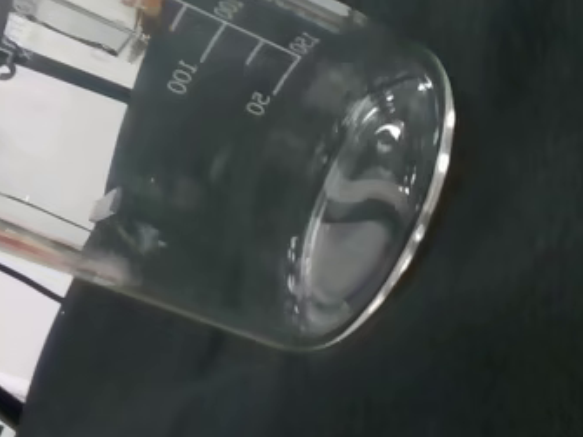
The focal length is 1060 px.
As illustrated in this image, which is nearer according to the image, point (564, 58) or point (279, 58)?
point (564, 58)

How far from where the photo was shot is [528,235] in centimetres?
15.0

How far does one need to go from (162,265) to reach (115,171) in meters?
0.019

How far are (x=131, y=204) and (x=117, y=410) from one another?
0.152 meters

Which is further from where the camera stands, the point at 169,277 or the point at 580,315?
the point at 169,277

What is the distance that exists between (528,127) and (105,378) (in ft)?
0.712

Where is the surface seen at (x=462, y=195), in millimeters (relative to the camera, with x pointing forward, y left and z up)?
(172, -28, 4)

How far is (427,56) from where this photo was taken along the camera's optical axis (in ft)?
0.641

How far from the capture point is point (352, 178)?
0.190 m

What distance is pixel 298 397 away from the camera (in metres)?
0.201

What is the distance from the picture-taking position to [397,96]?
0.628 feet

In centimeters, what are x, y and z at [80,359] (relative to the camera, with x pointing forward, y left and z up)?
(39.0, 7.6, -5.1)

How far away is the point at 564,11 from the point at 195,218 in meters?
0.069

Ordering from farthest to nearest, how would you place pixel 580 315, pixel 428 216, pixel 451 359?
1. pixel 428 216
2. pixel 451 359
3. pixel 580 315

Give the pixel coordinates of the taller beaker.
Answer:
[129, 155]

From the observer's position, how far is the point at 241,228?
7.22 inches

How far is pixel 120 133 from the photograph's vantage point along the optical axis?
0.563 ft

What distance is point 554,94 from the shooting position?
0.158 meters
